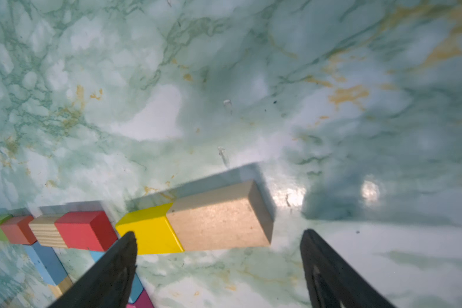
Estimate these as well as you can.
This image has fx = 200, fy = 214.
Please say if the red block seen at [86, 230] is on the left or right of the tool. Answer in a sentence.
=> Horizontally, the red block seen at [86, 230] is offset from the gripper to the left.
Tool tip moves 4.9 cm along its heading. Still short of the plain wood block seen at [43, 227] afterwards?
=> Yep.
What's the along-axis gap between the gripper tips and the yellow block seen at [147, 222]? Answer in a sentence.
=> The approach depth from the fingertips to the yellow block seen at [147, 222] is about 3.0 cm.
Would the hand remain short of the plain rectangular wooden block seen at [221, 218] following a 3 cm forward move along its axis?
=> Nope.
After a 10 cm push forward along its pointing axis, is the end effector still shy of the red block seen at [86, 230]?
=> Nope.
Which side would I find the yellow block seen at [147, 222] on relative to my fingers, left or right? Answer in a sentence.
=> From the hand's current position, the yellow block seen at [147, 222] is to the left.
